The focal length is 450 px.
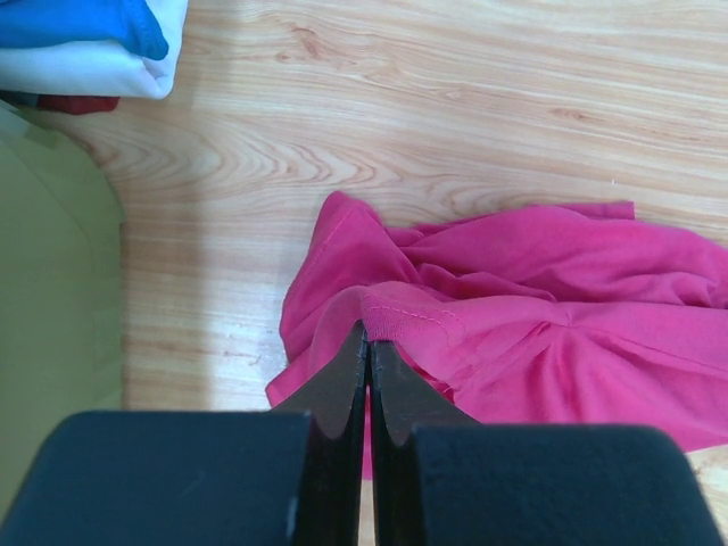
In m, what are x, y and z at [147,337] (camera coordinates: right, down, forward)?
(-0.148, 0.040, 0.290)

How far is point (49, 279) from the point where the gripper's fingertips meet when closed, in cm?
15.1

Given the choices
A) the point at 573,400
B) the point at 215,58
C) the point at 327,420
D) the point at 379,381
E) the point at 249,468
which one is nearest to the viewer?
the point at 249,468

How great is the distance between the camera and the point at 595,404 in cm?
26.3

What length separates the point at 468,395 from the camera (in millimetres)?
261

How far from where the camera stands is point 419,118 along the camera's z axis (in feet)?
0.969

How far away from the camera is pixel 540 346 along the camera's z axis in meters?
0.253

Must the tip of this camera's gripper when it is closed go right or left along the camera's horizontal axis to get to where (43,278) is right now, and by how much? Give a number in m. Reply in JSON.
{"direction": "left", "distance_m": 0.141}

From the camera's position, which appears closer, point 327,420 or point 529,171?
point 327,420

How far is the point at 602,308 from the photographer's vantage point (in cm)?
25.6

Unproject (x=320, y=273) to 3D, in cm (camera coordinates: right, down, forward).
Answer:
(-3.0, -0.2, 26.0)

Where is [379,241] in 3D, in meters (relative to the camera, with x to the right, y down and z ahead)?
(0.004, -0.020, 0.258)

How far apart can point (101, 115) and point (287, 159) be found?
0.404 ft

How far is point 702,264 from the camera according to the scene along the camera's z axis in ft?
0.948

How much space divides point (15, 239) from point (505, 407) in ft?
0.854

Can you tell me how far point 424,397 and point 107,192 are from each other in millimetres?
246

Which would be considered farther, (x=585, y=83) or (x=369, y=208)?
(x=585, y=83)

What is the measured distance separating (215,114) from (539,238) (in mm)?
221

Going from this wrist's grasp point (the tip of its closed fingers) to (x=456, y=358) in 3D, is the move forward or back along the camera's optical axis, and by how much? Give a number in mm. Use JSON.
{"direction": "forward", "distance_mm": 75}

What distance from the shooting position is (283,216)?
0.293 m

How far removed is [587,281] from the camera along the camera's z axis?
0.272m

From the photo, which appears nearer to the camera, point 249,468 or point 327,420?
point 249,468

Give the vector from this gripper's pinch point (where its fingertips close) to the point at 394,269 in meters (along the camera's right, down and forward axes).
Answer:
(0.014, -0.025, 0.107)

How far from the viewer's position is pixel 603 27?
29.9 centimetres

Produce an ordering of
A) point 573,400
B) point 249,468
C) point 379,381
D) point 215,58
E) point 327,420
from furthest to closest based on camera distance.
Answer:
point 215,58 > point 573,400 > point 379,381 > point 327,420 > point 249,468

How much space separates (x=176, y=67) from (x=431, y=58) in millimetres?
168

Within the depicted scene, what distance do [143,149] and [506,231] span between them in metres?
0.238
